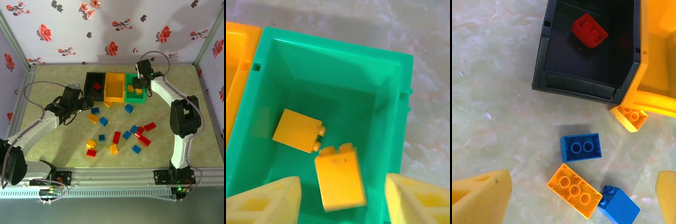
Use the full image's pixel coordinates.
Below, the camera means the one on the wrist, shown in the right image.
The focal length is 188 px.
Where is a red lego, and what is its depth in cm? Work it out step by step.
Pixel: (590, 30)
Edge pixels: (577, 20), (600, 43)
Size in the image = √((600 − 577)² + (43 − 20)²) = 33 px
True size ≈ 4.9 cm
Depth = focal length × true size ÷ size in the image = 188 × 4.9 ÷ 33 = 27.9 cm
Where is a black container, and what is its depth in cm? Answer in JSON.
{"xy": [576, 86], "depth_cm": 23.6}
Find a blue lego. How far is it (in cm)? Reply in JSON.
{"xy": [581, 147], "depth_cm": 23.9}
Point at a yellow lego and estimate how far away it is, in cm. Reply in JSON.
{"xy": [629, 117], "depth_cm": 27.1}
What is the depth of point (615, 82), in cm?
26.2
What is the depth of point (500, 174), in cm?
8.4
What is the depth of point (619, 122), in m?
0.286
